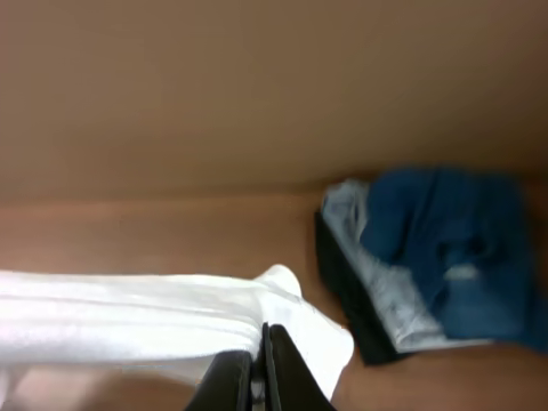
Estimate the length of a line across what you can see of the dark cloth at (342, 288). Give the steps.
Actual span ≈ 21.3 cm
Opposite edges: (315, 243), (387, 362)
Span in pixels = √((387 − 315)² + (362 − 243)²) = 139 px
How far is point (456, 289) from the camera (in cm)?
47.1
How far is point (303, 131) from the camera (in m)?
0.60
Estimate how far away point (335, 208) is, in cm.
61.4
